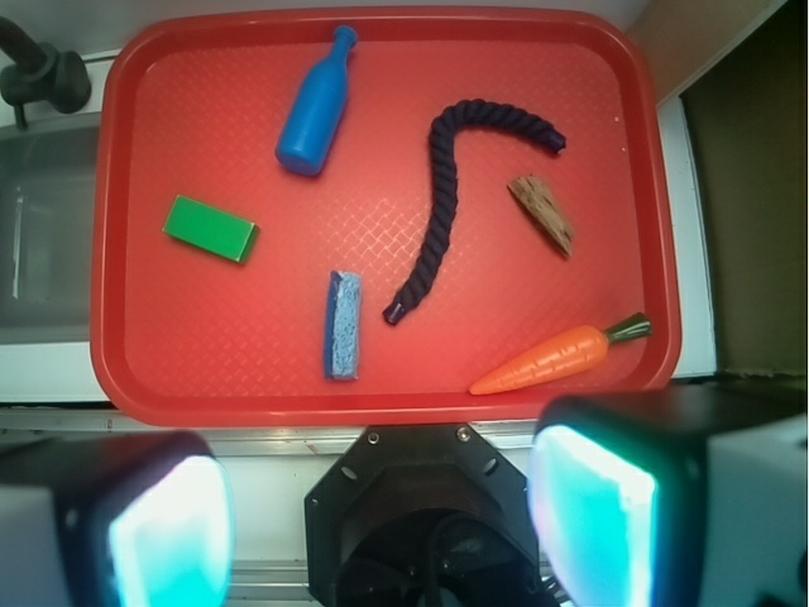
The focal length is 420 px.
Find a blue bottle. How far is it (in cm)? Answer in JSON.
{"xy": [314, 106], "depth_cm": 27.7}
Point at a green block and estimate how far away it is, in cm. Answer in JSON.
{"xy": [211, 229], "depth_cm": 28.9}
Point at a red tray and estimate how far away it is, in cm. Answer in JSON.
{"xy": [379, 392], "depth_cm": 29.2}
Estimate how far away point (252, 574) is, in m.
0.28
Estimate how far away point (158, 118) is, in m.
0.31
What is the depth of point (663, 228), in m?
0.29
